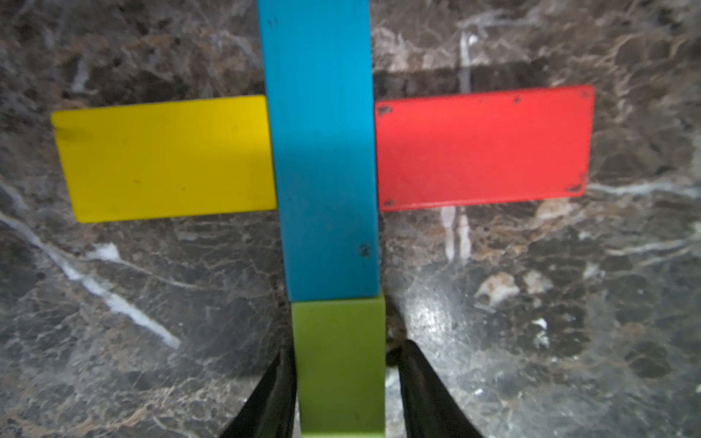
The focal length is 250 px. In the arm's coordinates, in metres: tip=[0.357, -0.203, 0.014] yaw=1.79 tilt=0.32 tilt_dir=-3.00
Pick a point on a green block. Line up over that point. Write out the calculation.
Green block: at (339, 379)
Spot straight below the gripper: (344, 351)
Offset right in the image ≈ -0.003 m
Offset up in the image ≈ 0.001 m
Image right, in the arm's axes = (cos(yaw), sin(yaw)) = (cos(1.79), sin(1.79)) = (-0.217, 0.976)
Image up, in the arm's axes = (-sin(yaw), cos(yaw)) = (-0.976, -0.217)
Move = offset right × image right + offset up × image up = -0.003 × (-0.217, 0.976) + 0.001 × (-0.976, -0.217) = (0.000, -0.003) m
Target = tip + move = (0.357, -0.203) + (0.000, -0.003) = (0.357, -0.206) m
Distance to move = √(0.000² + (-0.003)²) = 0.003 m
Lined up before the move (within 0.02 m)? 0.003 < 0.02, so yes
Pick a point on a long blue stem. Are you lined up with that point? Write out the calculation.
Long blue stem: at (323, 151)
Spot straight below the gripper: (344, 351)
Offset right in the image ≈ -0.007 m
Offset up in the image ≈ 0.070 m
Image right, in the arm's axes = (cos(yaw), sin(yaw)) = (cos(1.79), sin(1.79)) = (-0.217, 0.976)
Image up, in the arm's axes = (-sin(yaw), cos(yaw)) = (-0.976, -0.217)
Move = offset right × image right + offset up × image up = -0.007 × (-0.217, 0.976) + 0.070 × (-0.976, -0.217) = (-0.067, -0.022) m
Target = tip + move = (0.357, -0.203) + (-0.067, -0.022) = (0.290, -0.225) m
Distance to move = √((-0.067)² + (-0.022)²) = 0.071 m
Lined up (within 0.02 m)? 0.071 ≥ 0.02, so no
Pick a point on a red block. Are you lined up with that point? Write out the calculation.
Red block: at (481, 148)
Spot straight below the gripper: (344, 351)
Offset right in the image ≈ 0.038 m
Offset up in the image ≈ 0.070 m
Image right, in the arm's axes = (cos(yaw), sin(yaw)) = (cos(1.79), sin(1.79)) = (-0.217, 0.976)
Image up, in the arm's axes = (-sin(yaw), cos(yaw)) = (-0.976, -0.217)
Move = offset right × image right + offset up × image up = 0.038 × (-0.217, 0.976) + 0.070 × (-0.976, -0.217) = (-0.077, 0.022) m
Target = tip + move = (0.357, -0.203) + (-0.077, 0.022) = (0.280, -0.181) m
Distance to move = √((-0.077)² + 0.022²) = 0.080 m
Lined up (within 0.02 m)? 0.080 ≥ 0.02, so no
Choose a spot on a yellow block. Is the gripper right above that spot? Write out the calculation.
Yellow block: at (163, 158)
Spot straight below the gripper: (344, 351)
Offset right in the image ≈ -0.051 m
Offset up in the image ≈ 0.068 m
Image right, in the arm's axes = (cos(yaw), sin(yaw)) = (cos(1.79), sin(1.79)) = (-0.217, 0.976)
Image up, in the arm's axes = (-sin(yaw), cos(yaw)) = (-0.976, -0.217)
Move = offset right × image right + offset up × image up = -0.051 × (-0.217, 0.976) + 0.068 × (-0.976, -0.217) = (-0.055, -0.065) m
Target = tip + move = (0.357, -0.203) + (-0.055, -0.065) = (0.302, -0.268) m
Distance to move = √((-0.055)² + (-0.065)²) = 0.085 m
Lined up (within 0.02 m)? 0.085 ≥ 0.02, so no
